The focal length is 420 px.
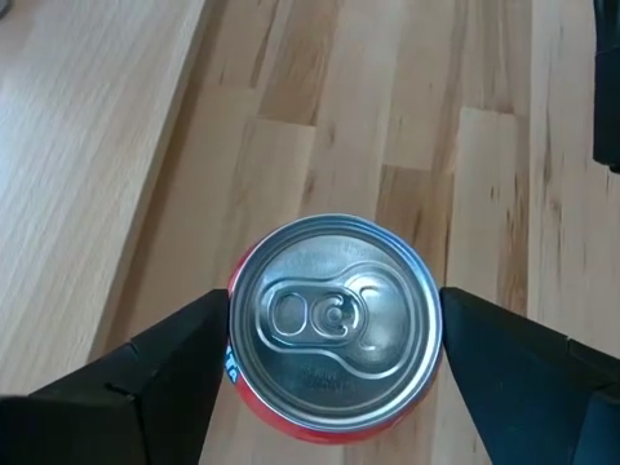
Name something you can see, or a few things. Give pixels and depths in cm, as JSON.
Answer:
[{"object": "orange soda can", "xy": [335, 324], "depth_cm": 10.7}]

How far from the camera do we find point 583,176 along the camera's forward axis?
254 mm

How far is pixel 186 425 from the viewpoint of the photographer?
7.6cm

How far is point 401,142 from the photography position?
0.261 m

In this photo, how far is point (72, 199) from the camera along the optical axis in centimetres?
19.9

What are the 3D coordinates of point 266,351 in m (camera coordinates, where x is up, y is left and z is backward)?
(-0.030, 0.011, -0.104)

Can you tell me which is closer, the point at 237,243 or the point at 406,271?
the point at 406,271

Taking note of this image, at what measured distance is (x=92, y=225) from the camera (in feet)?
0.639

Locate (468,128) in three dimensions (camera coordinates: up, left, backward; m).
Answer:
(0.065, -0.099, -0.264)

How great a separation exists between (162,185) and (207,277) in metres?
0.065

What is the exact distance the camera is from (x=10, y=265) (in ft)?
0.615

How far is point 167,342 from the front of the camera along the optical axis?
0.073 meters

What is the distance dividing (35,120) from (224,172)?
0.333 feet

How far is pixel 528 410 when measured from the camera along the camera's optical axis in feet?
0.238

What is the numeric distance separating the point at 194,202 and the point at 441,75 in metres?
0.179

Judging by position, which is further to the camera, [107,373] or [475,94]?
[475,94]

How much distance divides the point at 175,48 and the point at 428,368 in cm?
21.3

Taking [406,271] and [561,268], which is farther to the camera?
[561,268]
